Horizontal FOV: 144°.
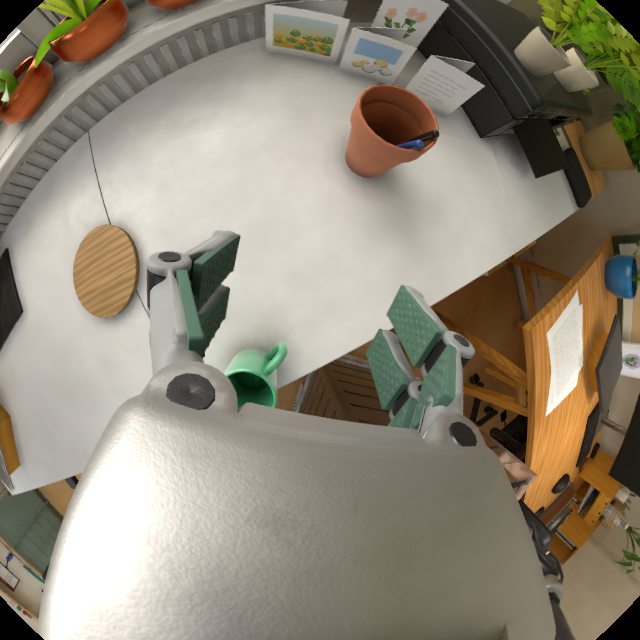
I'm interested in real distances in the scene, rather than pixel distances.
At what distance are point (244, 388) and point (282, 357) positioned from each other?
117 millimetres

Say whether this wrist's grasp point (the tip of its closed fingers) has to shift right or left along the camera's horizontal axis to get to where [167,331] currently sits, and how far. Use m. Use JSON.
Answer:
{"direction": "left", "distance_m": 0.030}

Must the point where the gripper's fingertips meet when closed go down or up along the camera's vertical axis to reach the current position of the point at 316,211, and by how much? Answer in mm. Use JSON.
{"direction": "up", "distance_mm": 148}

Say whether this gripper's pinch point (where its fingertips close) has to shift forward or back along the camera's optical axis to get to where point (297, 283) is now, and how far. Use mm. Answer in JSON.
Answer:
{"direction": "forward", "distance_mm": 224}

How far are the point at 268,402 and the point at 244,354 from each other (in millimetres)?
71

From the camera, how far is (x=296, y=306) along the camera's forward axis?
35.9cm

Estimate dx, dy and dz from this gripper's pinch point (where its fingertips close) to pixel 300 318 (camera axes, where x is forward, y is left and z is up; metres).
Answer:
(0.234, 0.023, -0.003)

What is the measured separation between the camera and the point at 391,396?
0.377ft

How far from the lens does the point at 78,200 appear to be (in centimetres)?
26.8

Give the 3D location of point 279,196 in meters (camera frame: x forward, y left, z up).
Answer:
(0.327, 0.057, 0.174)

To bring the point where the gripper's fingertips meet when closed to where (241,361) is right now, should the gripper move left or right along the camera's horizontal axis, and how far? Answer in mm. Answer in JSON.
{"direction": "left", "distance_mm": 91}

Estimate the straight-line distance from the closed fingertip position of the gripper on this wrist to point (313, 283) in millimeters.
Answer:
232

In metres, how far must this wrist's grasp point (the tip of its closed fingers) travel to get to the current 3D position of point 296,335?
0.24

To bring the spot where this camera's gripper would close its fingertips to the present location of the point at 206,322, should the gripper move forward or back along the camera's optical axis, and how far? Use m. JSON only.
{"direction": "back", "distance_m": 0.026}

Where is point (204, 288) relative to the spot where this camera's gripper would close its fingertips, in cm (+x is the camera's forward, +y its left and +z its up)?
(-4.4, 3.7, 0.6)

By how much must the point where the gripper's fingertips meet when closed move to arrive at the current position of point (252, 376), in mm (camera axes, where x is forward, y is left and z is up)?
(232, 95, -89)

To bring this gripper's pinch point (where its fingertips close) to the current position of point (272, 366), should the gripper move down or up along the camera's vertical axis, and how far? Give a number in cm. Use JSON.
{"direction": "down", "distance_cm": 5.9}

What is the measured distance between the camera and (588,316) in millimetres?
489

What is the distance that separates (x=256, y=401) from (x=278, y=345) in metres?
0.09

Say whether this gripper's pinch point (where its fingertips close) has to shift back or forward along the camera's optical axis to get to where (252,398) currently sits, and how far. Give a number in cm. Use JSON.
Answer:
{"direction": "forward", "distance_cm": 21.2}
